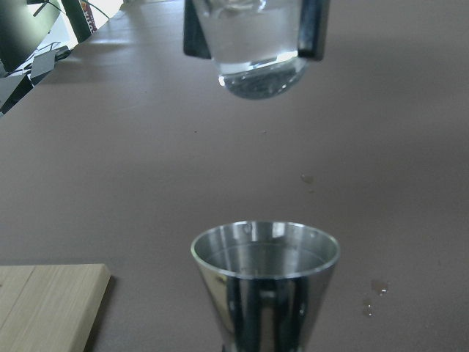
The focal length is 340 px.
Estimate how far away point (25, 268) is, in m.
0.296
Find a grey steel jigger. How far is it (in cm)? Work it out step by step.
Location: (245, 282)
Edge pixels: (206, 286), (326, 286)
Size in the image = 326 - 206 = 120 px
Physical size ≈ 3.9 cm
Depth = focal length * physical size / size in the image = 340 * 3.9 / 120 = 11.1 cm
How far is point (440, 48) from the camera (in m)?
0.586
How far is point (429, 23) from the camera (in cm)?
68.1
